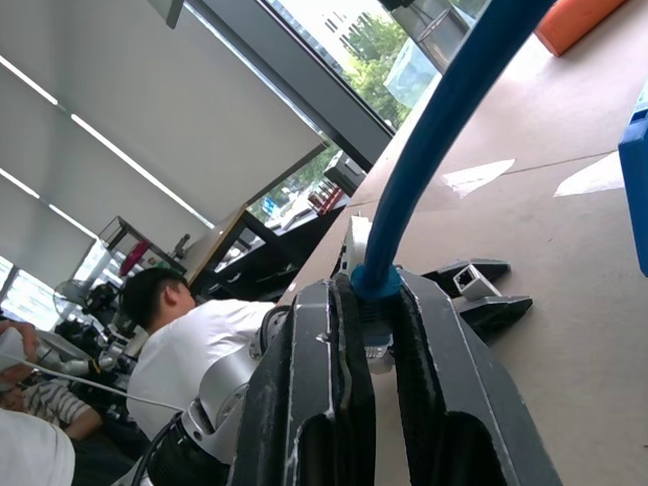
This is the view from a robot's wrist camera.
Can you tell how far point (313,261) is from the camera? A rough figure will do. Its depth is about 70 cm.
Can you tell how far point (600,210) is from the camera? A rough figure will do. Its depth is about 25 cm.
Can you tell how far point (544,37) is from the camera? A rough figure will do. Its depth is about 43 cm.
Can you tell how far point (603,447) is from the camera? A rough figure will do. Its depth is about 17 cm.
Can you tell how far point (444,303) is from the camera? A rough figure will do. Its depth is about 8 cm.
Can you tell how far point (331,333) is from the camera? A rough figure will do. Its depth is about 7 cm.
